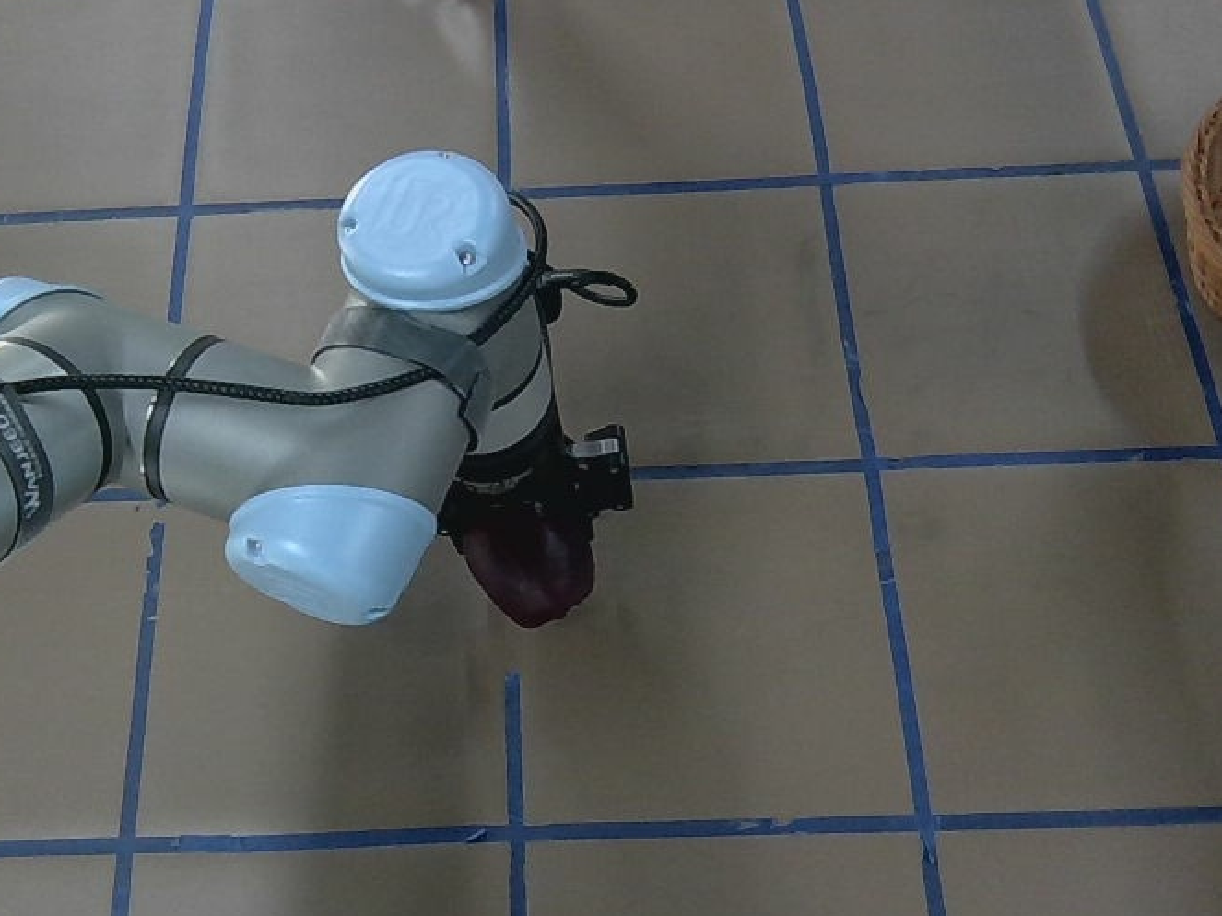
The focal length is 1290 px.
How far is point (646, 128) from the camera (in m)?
0.997
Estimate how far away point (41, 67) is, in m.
1.063
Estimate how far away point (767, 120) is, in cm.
99.2
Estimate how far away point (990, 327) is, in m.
0.909
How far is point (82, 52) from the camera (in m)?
1.069
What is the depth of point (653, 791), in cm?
79.2
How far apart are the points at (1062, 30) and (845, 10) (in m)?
0.170
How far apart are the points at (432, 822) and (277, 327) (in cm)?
37.6
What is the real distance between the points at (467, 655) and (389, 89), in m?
0.479
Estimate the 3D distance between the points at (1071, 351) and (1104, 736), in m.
0.273
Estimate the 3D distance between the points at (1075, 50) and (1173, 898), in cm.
63.9
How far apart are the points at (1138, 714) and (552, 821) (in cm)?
36.9
